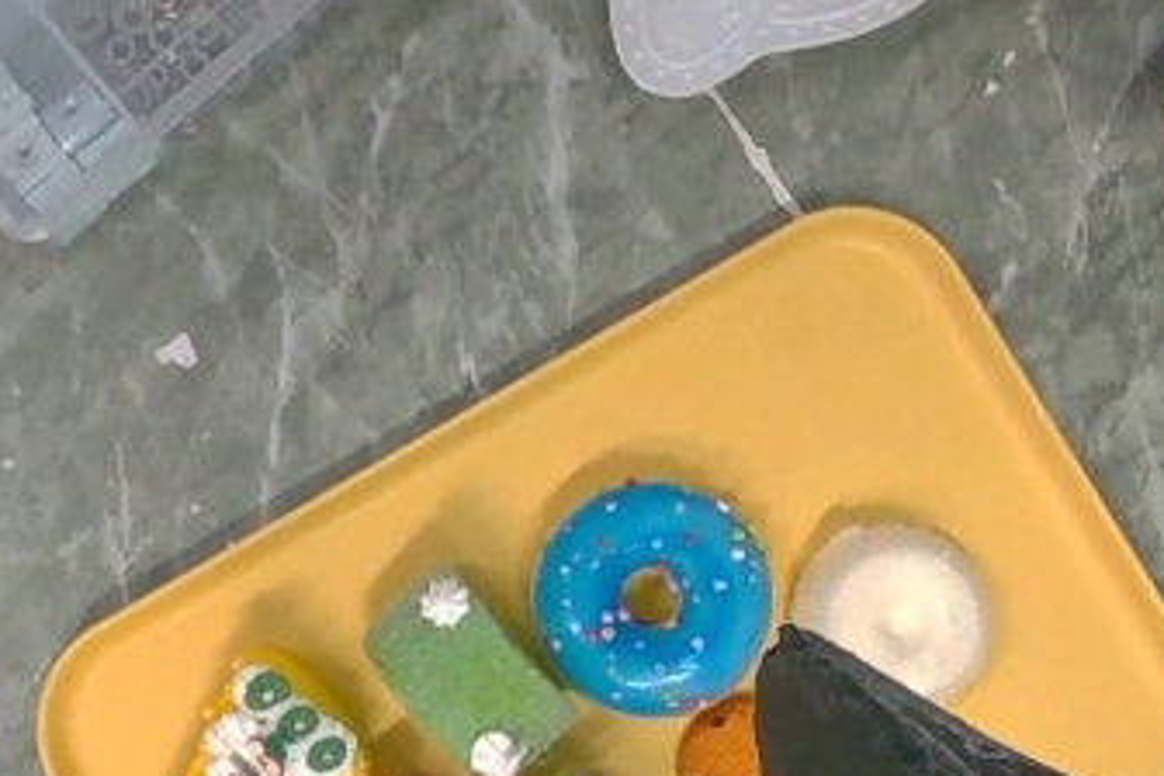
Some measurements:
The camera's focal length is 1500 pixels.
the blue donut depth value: 0.420 m.
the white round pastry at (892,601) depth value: 0.416 m.
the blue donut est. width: 0.066 m.
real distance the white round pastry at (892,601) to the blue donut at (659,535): 0.067 m.
